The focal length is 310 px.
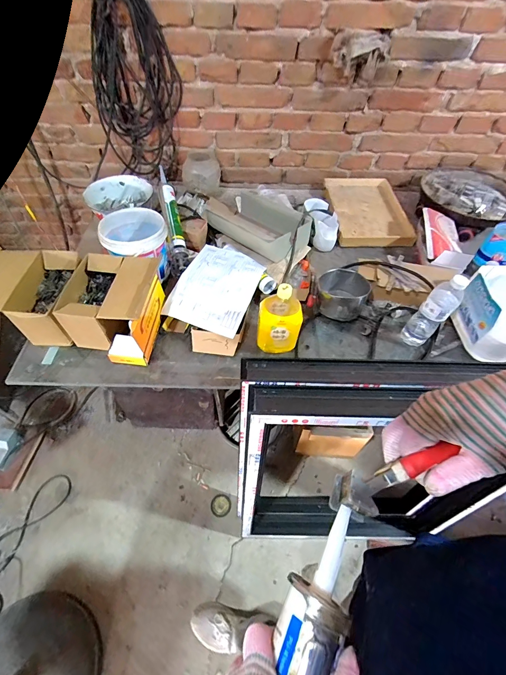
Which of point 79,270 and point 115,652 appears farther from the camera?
point 115,652

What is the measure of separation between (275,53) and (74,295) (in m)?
1.004

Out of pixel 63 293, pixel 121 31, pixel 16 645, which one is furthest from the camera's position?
pixel 16 645

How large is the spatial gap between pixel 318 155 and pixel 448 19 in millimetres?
505

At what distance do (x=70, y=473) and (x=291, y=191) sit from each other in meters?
1.541

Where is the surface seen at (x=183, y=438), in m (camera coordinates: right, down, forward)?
(-0.340, 0.483, 1.492)

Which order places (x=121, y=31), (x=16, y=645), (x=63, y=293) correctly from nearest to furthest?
1. (x=63, y=293)
2. (x=121, y=31)
3. (x=16, y=645)

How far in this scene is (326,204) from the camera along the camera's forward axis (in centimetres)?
105.0

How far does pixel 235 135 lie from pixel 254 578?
1.679 meters

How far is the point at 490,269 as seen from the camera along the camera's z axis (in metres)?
0.793

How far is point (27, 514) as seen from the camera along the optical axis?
1244 mm

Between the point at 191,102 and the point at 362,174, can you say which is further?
the point at 362,174

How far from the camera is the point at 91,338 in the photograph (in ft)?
2.469

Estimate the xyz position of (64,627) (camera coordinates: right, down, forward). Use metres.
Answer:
(-0.630, 0.963, 1.043)

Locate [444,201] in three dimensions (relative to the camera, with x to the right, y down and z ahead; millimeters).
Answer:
(685, -491, 1108)

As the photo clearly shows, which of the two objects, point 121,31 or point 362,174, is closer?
point 121,31

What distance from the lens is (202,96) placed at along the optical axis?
1.072 meters

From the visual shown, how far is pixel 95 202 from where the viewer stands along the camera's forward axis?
1102mm

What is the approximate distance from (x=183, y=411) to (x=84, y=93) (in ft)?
3.951

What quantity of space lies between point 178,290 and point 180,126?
73.7cm

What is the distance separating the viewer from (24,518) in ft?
4.069

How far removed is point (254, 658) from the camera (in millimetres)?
227

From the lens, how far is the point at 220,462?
1413mm
